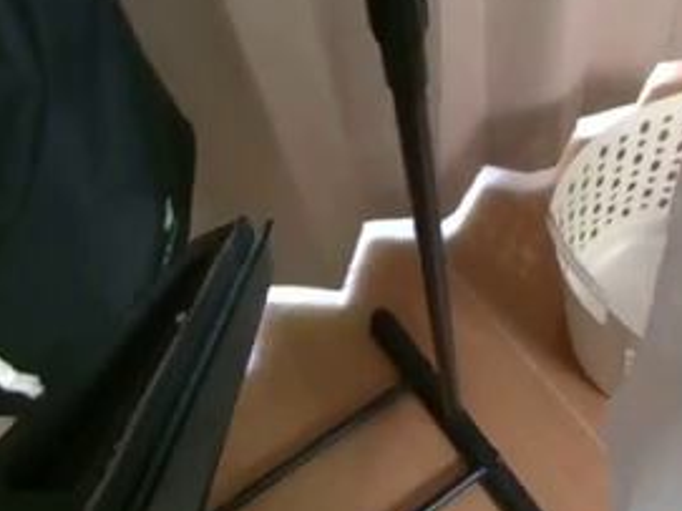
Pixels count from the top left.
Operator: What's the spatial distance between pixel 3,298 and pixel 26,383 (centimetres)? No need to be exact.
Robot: ~5 centimetres
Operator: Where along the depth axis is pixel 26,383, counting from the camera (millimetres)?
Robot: ~471 millimetres
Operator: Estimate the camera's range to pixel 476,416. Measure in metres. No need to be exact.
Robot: ~1.15 metres
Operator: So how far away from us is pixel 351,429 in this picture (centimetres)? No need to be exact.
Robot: ~117 centimetres
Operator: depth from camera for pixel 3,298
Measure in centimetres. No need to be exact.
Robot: ~46 centimetres
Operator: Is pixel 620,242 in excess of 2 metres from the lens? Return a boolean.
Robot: False
